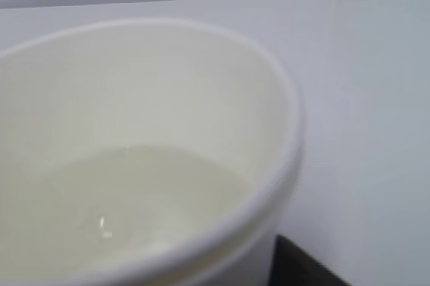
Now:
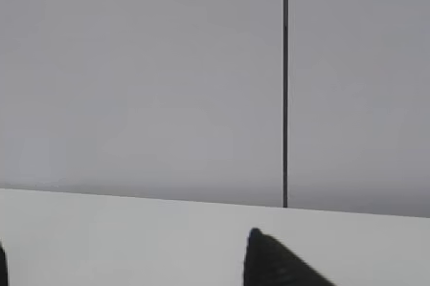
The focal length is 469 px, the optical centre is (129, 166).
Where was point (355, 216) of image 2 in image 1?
out of view
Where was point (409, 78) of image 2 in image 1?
out of view
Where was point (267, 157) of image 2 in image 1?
out of view
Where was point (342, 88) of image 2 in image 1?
out of view
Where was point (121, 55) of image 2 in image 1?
out of view
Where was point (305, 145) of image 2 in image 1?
out of view
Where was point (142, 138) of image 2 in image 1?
out of view
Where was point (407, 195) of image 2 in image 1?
out of view
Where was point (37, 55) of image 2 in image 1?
out of view
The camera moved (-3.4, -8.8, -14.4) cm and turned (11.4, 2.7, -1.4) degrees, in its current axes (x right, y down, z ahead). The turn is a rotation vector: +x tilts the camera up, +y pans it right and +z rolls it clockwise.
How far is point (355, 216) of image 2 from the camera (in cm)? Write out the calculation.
Same point in image 1: out of view, so can't triangulate
Depth ≈ 44.3 cm
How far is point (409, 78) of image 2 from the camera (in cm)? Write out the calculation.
Same point in image 1: out of view, so can't triangulate
Depth ≈ 39.6 cm
